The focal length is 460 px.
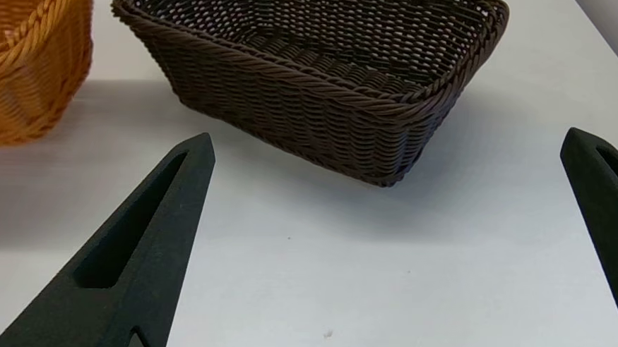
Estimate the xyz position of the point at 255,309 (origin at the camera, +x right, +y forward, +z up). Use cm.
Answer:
(-3.2, 27.8, -8.2)

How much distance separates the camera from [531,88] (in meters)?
0.426

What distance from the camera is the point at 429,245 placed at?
303 mm

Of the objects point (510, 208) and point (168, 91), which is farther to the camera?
point (168, 91)

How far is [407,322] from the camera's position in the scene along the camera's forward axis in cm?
26.4

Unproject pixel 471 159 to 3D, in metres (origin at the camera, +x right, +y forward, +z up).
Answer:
(0.132, 0.361, 0.012)

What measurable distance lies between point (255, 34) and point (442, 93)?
28.7cm

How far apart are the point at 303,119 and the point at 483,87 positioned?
206 mm

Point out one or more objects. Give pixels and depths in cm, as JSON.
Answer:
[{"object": "dark basket", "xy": [316, 41], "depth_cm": 48.4}]

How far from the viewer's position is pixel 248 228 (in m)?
0.325

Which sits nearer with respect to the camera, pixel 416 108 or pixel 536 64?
pixel 416 108

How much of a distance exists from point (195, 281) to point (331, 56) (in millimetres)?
280

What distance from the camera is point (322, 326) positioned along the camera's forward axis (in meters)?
0.267

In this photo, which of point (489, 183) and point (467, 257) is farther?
point (489, 183)

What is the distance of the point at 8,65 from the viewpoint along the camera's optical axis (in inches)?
11.34

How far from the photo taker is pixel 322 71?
459 millimetres

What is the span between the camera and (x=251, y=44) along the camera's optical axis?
49.5 cm

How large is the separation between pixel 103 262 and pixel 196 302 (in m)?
0.210
